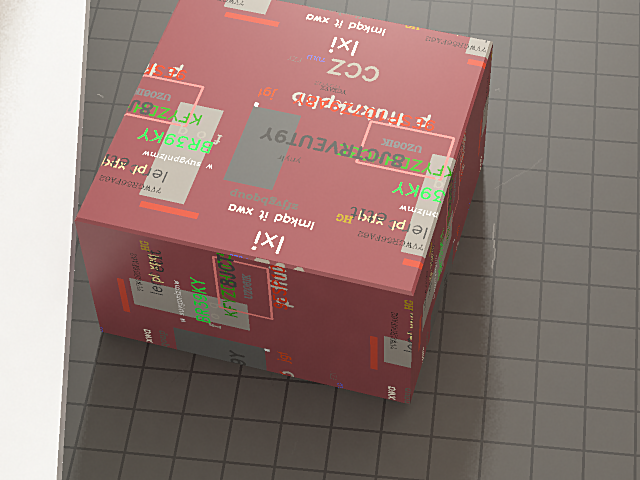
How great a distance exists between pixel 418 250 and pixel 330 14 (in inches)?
3.57

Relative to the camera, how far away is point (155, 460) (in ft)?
1.556

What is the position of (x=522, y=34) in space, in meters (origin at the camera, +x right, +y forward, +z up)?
(0.069, 0.569, 0.070)

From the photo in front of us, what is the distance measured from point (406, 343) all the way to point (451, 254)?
2.15 inches

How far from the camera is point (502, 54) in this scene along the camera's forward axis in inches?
22.18

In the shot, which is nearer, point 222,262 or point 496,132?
point 222,262

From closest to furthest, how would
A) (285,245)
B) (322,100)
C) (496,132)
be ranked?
(285,245), (322,100), (496,132)

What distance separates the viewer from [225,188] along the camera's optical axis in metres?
0.460

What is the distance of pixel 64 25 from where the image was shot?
56.6cm

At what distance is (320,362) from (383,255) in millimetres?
48

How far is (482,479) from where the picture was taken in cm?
46.8

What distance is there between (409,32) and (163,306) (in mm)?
108

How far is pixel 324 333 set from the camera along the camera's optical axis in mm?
465

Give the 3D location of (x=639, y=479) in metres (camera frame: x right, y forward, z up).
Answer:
(0.089, 0.466, -0.067)

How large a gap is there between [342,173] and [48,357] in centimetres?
10.3

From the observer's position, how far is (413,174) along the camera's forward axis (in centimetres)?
46.2

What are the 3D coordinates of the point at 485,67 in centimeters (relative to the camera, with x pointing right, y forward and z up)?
(4.8, 48.6, 5.0)

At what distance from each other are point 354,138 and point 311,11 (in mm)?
51

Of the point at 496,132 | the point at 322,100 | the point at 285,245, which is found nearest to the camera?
the point at 285,245

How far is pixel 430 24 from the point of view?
57.3cm

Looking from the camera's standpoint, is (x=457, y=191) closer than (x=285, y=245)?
No

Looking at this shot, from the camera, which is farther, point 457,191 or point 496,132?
point 496,132

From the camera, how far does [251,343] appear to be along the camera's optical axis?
0.480m
